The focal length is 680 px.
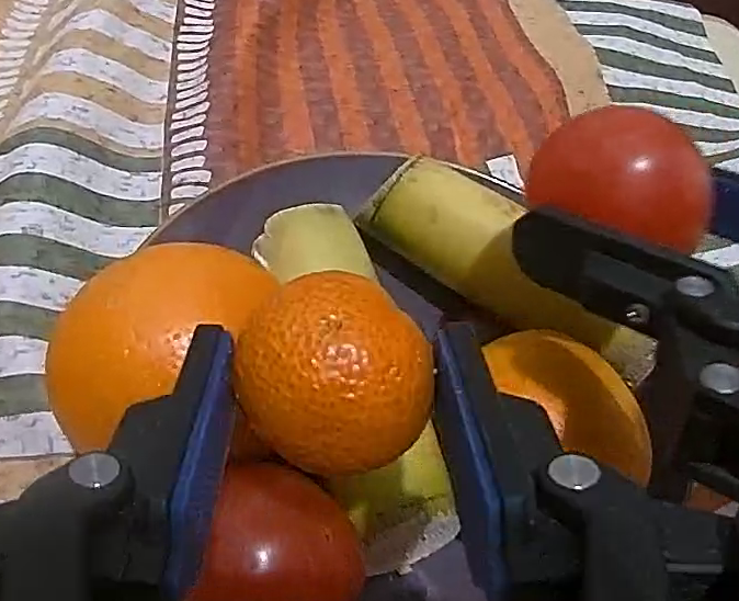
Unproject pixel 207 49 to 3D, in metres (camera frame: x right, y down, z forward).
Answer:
(-0.070, -0.106, 0.269)

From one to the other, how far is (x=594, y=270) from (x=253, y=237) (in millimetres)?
123

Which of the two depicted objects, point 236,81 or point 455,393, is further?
point 236,81

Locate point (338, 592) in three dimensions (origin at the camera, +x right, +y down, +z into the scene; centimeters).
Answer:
(-0.6, 6.5, 13.9)

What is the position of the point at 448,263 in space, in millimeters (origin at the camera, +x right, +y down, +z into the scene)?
(26, -12, 219)

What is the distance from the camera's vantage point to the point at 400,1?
32.6cm

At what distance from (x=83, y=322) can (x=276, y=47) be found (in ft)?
0.597

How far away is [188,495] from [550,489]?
0.147ft

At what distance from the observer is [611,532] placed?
72mm

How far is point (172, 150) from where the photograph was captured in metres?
0.240

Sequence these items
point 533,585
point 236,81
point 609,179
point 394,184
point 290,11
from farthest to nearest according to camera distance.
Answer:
point 290,11, point 236,81, point 394,184, point 609,179, point 533,585

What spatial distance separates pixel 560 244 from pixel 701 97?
0.909 feet

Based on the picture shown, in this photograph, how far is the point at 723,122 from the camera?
0.343m

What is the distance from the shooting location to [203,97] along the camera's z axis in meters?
0.251

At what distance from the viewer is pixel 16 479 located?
169 mm

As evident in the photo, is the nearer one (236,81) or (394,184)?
(394,184)

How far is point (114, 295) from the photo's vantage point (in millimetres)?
141

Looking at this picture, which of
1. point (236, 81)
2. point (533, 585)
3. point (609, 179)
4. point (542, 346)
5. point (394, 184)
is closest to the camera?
point (533, 585)

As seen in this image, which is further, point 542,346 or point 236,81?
point 236,81

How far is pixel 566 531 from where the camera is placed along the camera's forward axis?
3.02 inches

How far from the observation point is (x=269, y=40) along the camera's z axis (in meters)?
0.275

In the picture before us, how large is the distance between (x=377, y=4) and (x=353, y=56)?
0.050 metres

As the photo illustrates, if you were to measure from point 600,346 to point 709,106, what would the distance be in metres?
0.231
